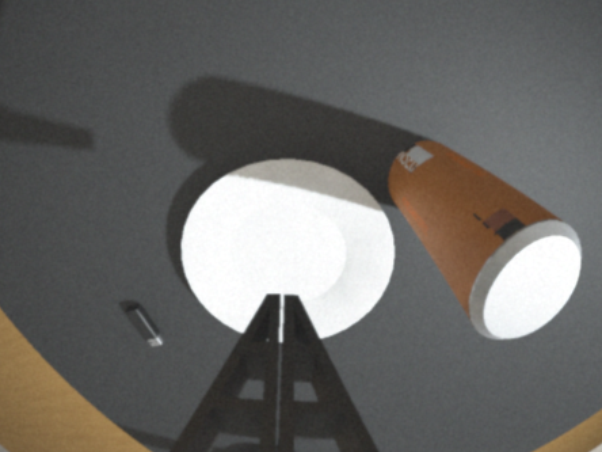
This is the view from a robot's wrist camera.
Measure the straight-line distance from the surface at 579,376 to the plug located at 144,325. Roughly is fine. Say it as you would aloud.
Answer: Fifty-eight centimetres
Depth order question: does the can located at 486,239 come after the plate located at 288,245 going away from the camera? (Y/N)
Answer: N
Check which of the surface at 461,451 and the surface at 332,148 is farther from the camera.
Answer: The surface at 461,451
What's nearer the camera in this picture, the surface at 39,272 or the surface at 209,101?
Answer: The surface at 209,101
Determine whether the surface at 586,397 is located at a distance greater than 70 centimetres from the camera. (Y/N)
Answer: N
